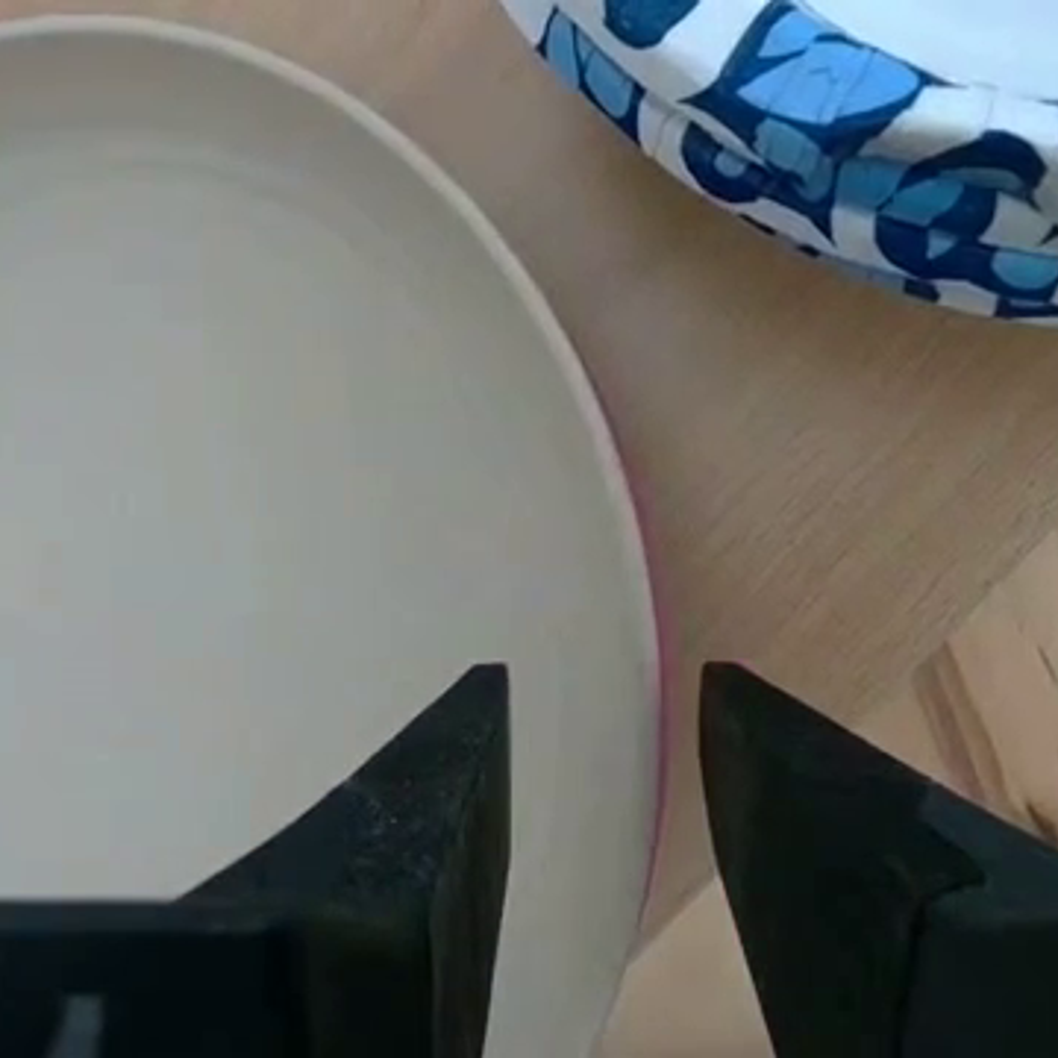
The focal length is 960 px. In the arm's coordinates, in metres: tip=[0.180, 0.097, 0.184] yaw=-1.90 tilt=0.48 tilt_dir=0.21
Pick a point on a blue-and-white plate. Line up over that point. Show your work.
Blue-and-white plate: at (974, 163)
Going straight down, the gripper lands at: (647, 677)
Gap right in the picture ≈ 0.037 m
Gap up in the picture ≈ 0.055 m
Picture right, in the arm's axes = (cos(yaw), sin(yaw)) = (cos(-1.90), sin(-1.90)) = (-0.323, -0.946)
Picture up, in the arm's axes = (-sin(yaw), cos(yaw)) = (0.946, -0.323)
Move = gap right × picture right + gap up × picture up = 0.037 × (-0.323, -0.946) + 0.055 × (0.946, -0.323) = (0.040, -0.053) m
New position = tip + move = (0.180, 0.097) + (0.040, -0.053) = (0.220, 0.044) m
Distance to move = √(0.040² + (-0.053)²) = 0.066 m
Already lined up (within 0.02 m)? 0.066 ≥ 0.02, so no
